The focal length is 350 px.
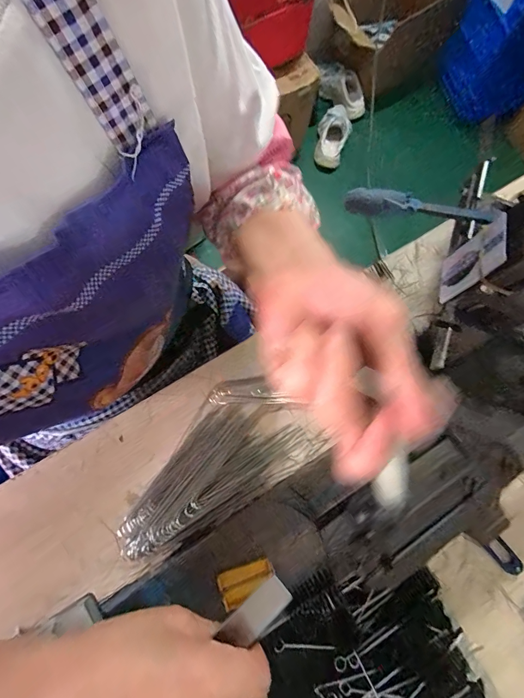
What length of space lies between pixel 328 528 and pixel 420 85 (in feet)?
4.696

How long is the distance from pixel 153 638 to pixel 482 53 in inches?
61.63

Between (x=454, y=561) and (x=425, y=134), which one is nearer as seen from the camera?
(x=454, y=561)

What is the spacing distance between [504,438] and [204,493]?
282 mm

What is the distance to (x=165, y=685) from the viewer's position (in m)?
0.169

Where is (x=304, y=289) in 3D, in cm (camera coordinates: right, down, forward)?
(2.4, -3.5, 20.4)

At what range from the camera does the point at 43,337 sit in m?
0.222

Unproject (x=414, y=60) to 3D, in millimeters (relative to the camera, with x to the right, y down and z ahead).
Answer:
(508, -961, 1169)

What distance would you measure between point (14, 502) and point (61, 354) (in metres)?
0.239

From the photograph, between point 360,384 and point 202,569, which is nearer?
point 360,384

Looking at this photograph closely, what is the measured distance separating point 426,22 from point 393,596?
5.116 feet

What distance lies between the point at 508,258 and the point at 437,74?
124.4cm

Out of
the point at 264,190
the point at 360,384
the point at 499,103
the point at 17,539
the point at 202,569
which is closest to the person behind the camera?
the point at 360,384

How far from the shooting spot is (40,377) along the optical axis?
0.806 ft

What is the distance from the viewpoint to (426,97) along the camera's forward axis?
3.832ft

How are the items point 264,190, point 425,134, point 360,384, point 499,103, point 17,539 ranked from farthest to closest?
point 425,134 > point 499,103 > point 17,539 > point 264,190 > point 360,384

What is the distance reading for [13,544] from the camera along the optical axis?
370mm

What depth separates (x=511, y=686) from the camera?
14.52 inches

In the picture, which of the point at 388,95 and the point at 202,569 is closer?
the point at 202,569

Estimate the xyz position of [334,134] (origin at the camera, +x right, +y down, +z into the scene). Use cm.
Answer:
(25.5, -75.9, 124.4)

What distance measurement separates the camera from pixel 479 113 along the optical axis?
1.048 meters

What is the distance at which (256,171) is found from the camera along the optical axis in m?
0.286

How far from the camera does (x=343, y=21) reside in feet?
3.863
